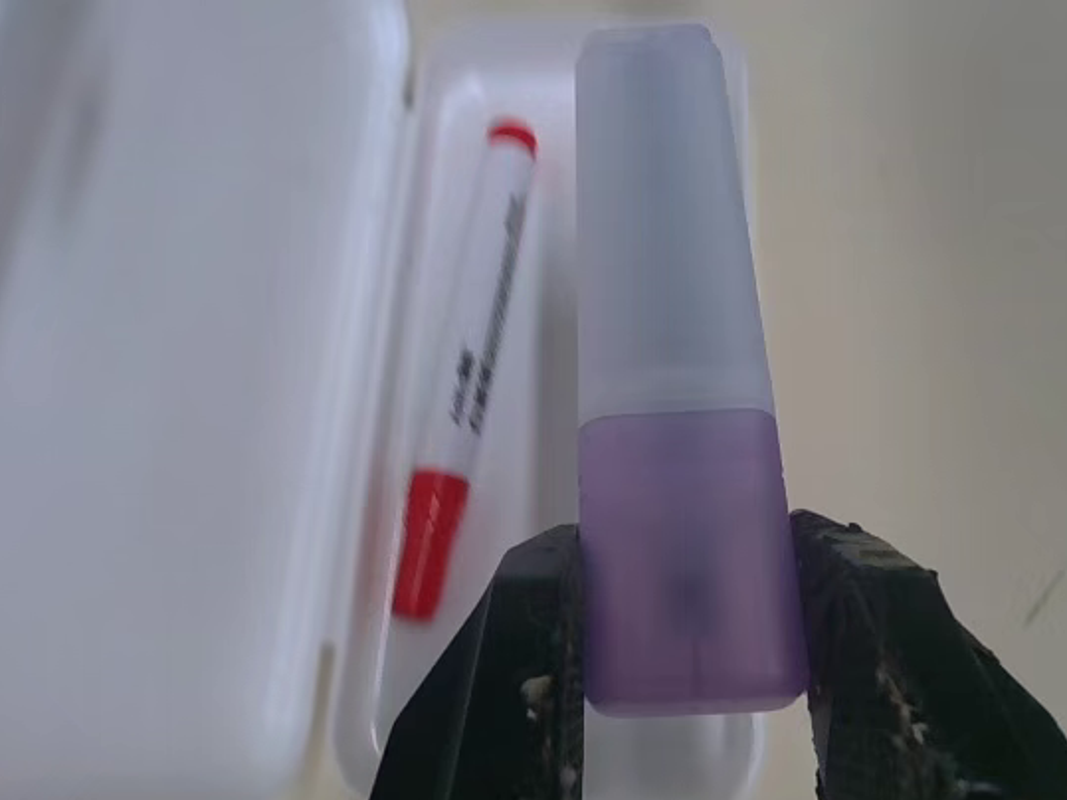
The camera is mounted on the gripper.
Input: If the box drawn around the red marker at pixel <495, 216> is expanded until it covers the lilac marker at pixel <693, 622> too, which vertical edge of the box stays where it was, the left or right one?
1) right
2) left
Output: 2
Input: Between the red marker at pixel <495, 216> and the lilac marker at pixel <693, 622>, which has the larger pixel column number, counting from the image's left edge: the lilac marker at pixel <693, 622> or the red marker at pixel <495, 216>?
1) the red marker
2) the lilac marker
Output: 2
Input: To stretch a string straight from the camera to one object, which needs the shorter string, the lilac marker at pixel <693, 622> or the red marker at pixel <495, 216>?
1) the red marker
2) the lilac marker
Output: 2
